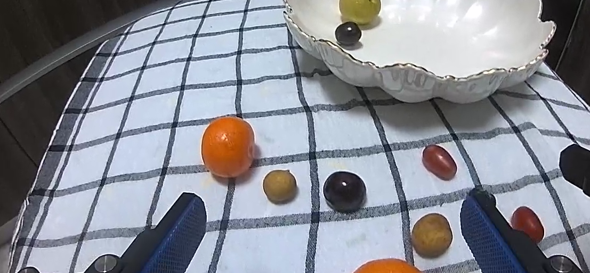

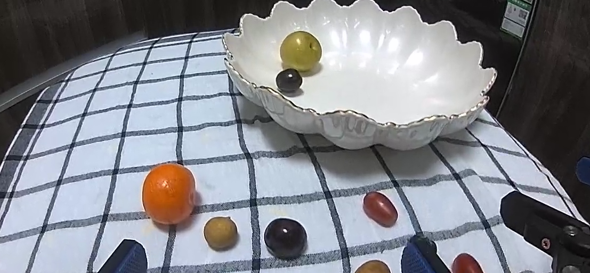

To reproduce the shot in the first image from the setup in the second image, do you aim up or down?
down

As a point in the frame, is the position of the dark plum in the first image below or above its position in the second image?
above

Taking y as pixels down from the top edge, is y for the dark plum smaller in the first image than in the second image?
yes

